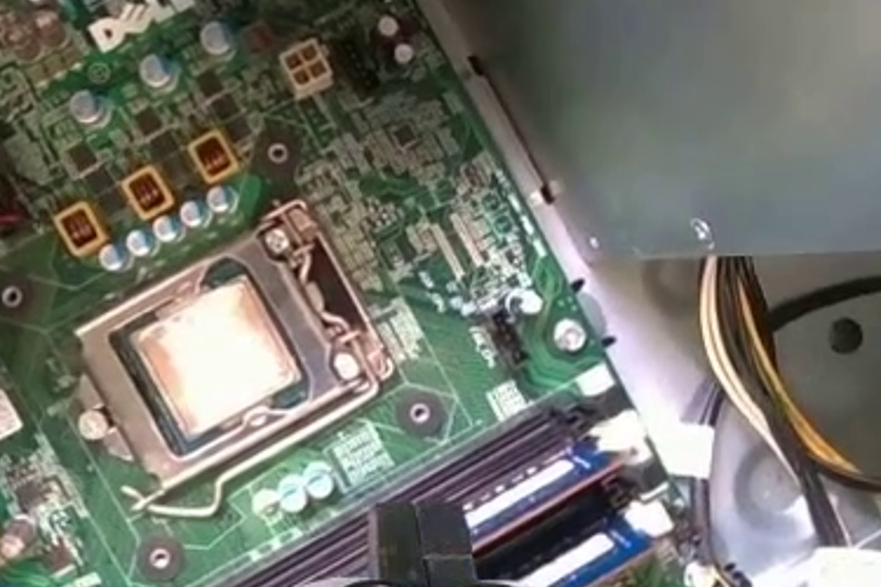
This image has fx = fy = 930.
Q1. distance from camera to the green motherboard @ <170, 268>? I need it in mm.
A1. about 231 mm

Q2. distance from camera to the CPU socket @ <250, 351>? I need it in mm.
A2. about 229 mm

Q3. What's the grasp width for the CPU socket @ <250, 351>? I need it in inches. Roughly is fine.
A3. about 2 in

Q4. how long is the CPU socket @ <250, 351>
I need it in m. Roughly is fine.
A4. about 0.07 m

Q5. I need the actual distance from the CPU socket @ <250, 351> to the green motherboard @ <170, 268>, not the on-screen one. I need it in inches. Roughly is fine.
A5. about 1 in

